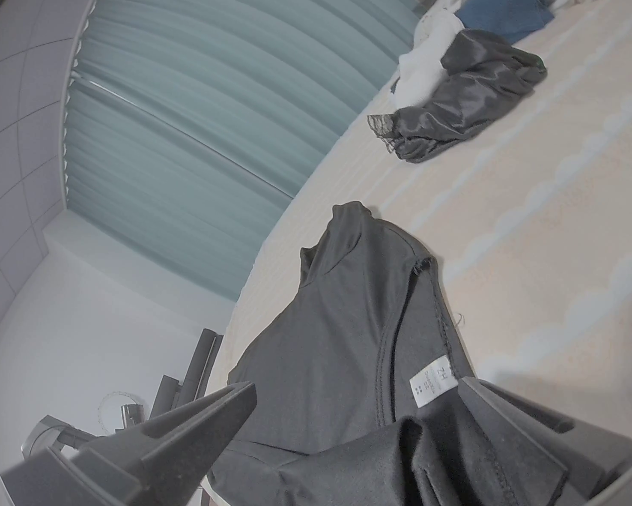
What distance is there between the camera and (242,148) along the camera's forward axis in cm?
150.1

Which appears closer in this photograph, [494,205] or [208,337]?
[494,205]

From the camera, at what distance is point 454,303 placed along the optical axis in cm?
12.6

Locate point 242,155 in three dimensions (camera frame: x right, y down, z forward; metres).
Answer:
(-0.534, -0.699, 1.529)

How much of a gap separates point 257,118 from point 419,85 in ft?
4.640

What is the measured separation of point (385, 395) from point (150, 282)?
2794mm

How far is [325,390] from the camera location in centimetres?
19.0

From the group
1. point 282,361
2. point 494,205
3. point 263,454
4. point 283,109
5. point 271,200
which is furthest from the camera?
point 271,200

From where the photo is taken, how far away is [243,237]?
6.579ft

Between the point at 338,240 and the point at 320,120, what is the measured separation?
1321 millimetres

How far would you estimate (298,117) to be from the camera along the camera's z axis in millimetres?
1339

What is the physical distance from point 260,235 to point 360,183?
1.655 m

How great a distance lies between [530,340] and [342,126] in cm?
153.9

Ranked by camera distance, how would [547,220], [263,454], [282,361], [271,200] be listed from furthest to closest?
[271,200] → [282,361] → [263,454] → [547,220]

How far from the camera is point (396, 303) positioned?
0.553 ft

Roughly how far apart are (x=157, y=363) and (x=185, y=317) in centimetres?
57.4

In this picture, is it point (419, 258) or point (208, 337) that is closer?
point (419, 258)

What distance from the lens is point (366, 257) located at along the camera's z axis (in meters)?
0.226

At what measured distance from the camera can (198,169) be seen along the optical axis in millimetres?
1618

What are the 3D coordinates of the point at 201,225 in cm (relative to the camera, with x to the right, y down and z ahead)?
(-104.4, -26.2, 195.1)

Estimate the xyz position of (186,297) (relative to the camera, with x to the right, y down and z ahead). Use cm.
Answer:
(-147.1, 46.8, 231.7)

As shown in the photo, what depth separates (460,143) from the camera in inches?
7.96

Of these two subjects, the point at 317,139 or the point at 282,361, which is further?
the point at 317,139
